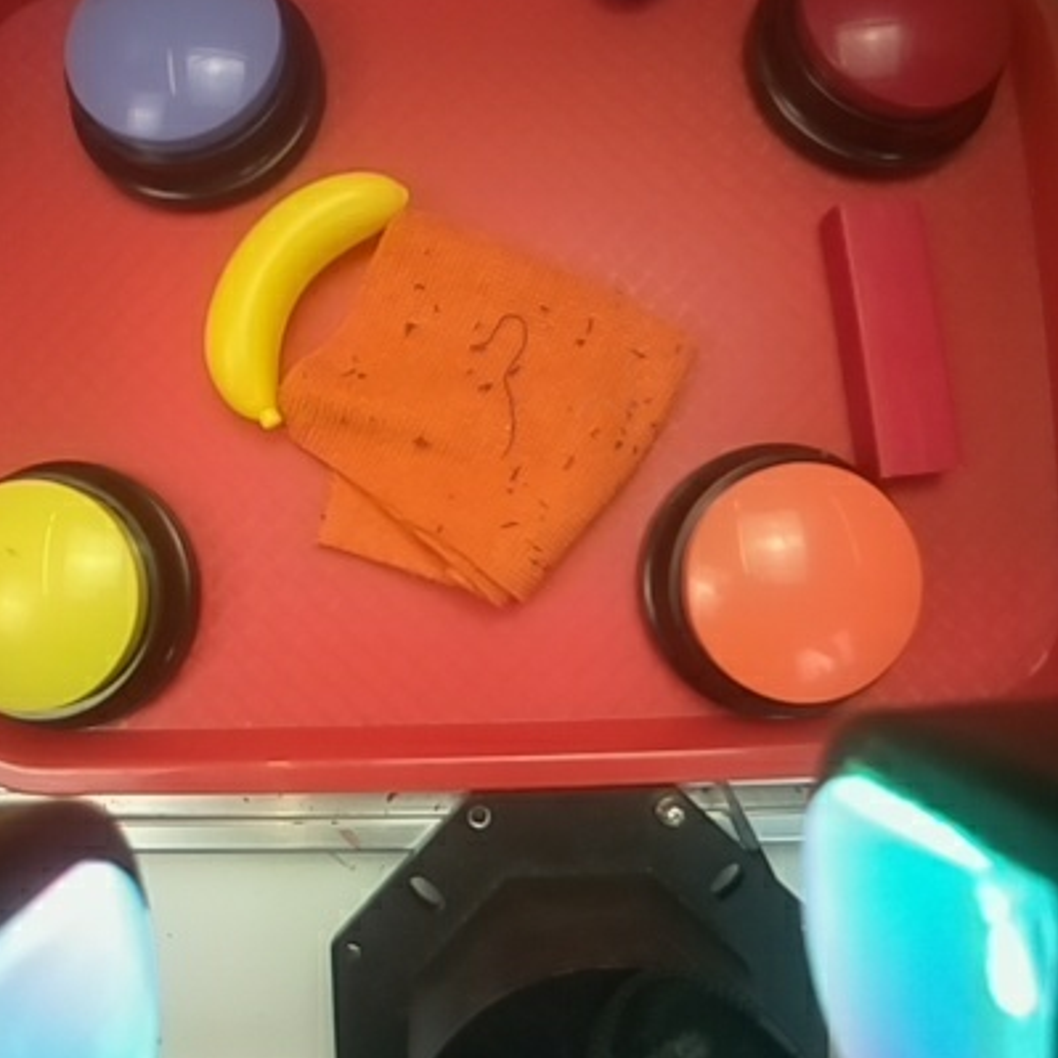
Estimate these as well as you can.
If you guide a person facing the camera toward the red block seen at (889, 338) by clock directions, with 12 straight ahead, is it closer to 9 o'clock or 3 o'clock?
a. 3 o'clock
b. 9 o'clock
b

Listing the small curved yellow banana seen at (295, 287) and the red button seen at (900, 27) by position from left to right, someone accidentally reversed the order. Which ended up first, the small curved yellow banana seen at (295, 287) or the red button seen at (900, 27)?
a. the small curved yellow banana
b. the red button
b

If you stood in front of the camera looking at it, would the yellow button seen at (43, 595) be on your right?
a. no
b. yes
b

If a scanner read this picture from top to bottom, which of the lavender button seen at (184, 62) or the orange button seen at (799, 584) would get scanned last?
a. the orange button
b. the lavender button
a

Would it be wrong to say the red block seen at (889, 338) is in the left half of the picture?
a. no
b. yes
b

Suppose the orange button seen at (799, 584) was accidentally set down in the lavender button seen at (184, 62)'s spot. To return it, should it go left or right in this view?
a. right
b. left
a

